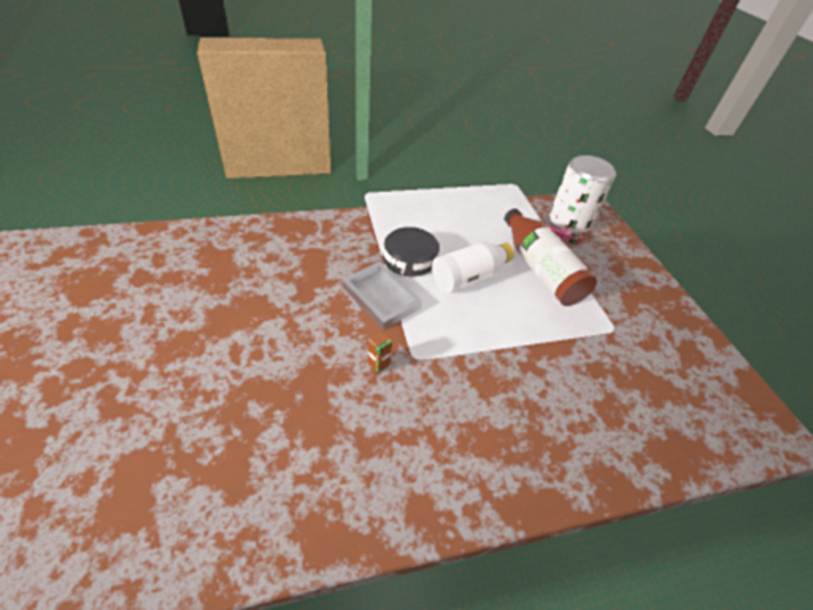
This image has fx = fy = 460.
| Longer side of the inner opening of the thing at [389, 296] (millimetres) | 83 |
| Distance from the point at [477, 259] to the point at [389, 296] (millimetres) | 134 |
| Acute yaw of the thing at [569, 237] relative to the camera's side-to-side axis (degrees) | 19 |
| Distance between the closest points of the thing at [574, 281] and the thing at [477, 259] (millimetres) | 20 |
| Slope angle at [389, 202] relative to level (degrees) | 0 |
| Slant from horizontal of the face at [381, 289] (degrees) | 0 |
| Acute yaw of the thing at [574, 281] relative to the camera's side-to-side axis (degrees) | 68 |
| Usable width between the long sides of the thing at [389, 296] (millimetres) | 53 |
